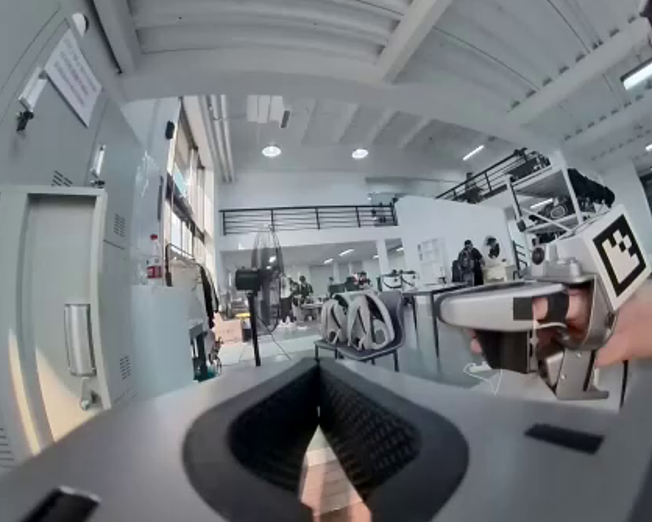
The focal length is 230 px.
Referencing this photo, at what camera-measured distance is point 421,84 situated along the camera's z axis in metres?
1.65

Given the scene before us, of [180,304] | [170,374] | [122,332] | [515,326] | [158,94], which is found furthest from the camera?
[158,94]

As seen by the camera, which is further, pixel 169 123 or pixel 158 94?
pixel 169 123

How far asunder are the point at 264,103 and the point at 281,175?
1726 millimetres

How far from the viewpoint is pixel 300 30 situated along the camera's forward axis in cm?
127.9

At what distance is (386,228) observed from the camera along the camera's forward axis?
17.956 ft

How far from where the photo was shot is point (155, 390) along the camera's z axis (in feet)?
2.25

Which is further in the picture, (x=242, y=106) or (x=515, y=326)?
(x=242, y=106)

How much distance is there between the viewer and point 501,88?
1.81m

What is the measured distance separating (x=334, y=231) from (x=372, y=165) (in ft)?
6.20

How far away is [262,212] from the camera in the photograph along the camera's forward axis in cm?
516.9

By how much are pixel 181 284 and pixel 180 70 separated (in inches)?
76.19

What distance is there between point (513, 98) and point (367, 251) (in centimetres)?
415.1

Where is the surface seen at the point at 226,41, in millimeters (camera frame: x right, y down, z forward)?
(-670, -1520, 1159)

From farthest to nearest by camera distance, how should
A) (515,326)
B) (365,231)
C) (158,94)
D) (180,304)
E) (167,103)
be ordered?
(365,231) > (167,103) > (158,94) > (180,304) > (515,326)

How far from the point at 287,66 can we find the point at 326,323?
6.954ft

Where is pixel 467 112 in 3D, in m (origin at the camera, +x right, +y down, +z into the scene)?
(1.402, -1.423, 1.876)

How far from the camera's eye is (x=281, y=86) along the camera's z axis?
1449 mm

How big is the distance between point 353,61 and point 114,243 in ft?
6.51

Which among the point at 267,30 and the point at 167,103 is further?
the point at 167,103

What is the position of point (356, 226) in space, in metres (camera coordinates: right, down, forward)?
(0.715, -0.799, 5.437)

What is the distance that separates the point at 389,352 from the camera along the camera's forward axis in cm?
157.1

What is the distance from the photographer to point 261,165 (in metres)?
5.14
